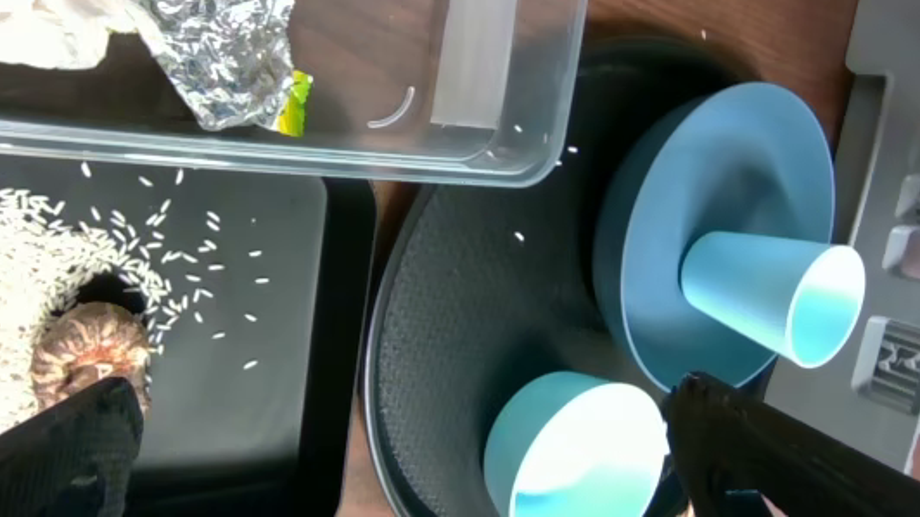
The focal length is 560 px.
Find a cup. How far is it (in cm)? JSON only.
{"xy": [779, 286], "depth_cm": 32.5}
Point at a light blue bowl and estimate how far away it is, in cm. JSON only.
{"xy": [725, 170], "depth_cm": 39.6}
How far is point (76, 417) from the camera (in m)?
0.078
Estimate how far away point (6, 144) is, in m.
0.140
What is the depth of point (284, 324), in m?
0.277
